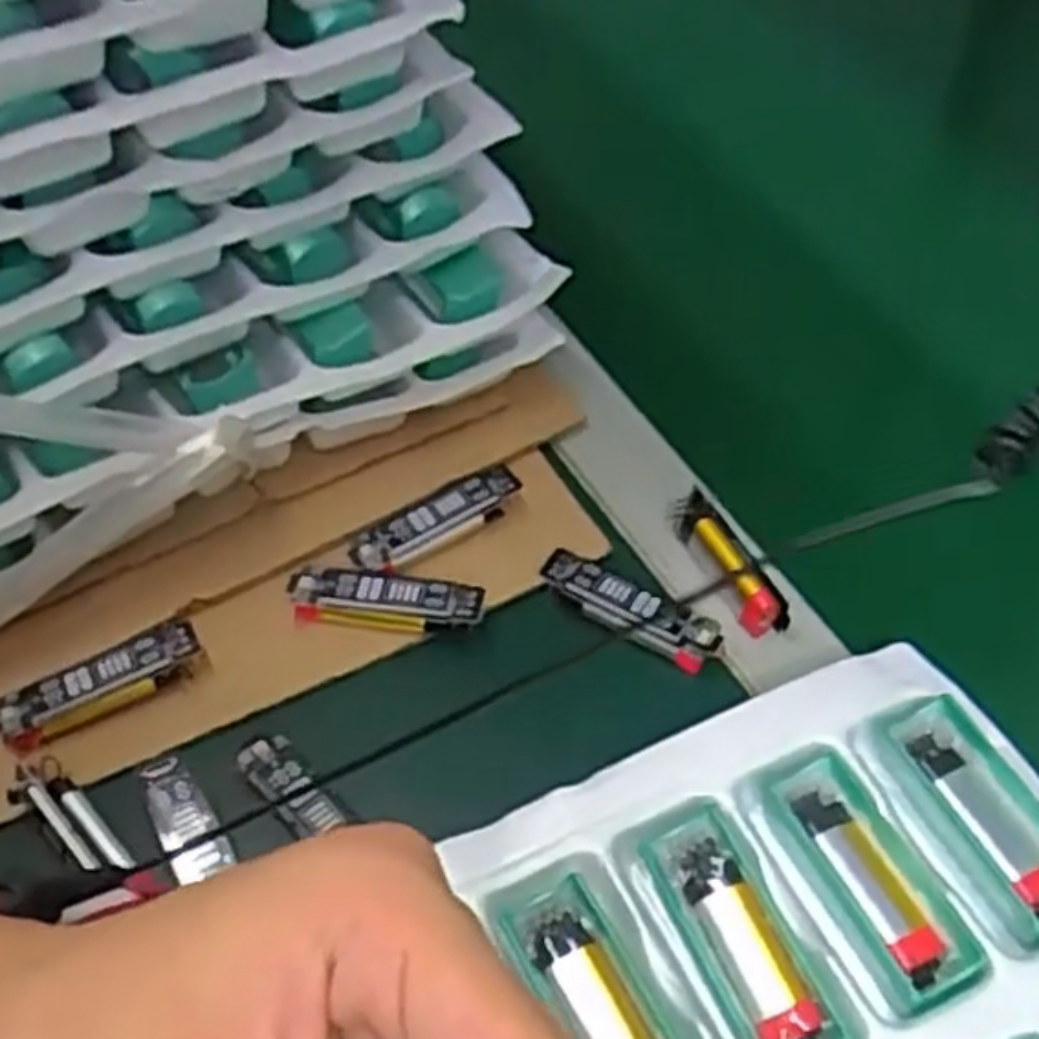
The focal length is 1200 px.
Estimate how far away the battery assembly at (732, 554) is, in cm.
44.9
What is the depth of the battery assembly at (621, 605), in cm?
43.9
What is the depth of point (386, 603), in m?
0.428
